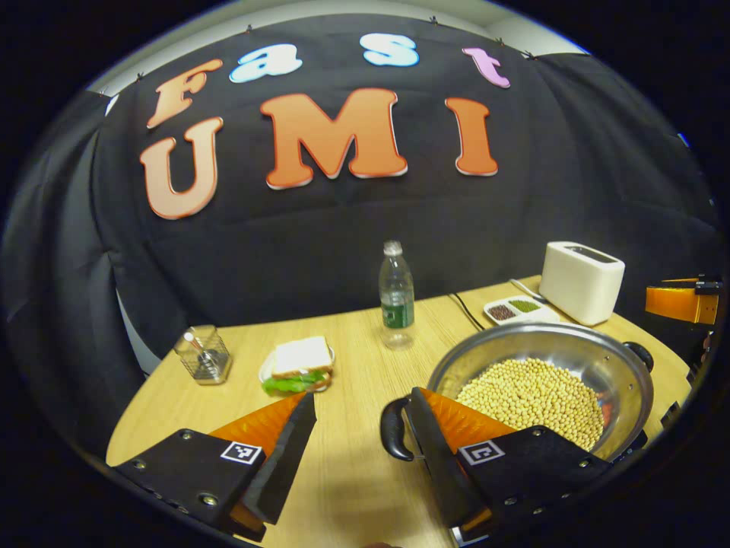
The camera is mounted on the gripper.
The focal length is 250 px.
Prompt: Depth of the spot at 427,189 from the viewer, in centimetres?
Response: Somewhere near 54.9 cm.

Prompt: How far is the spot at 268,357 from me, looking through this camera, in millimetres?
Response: Maybe 430 mm.

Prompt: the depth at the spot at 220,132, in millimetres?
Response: 452 mm, roughly.

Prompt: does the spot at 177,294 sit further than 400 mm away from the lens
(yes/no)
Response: yes

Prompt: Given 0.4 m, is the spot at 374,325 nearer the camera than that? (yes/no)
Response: no

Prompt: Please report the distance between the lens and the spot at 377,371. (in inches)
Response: It's 15.0 in away.

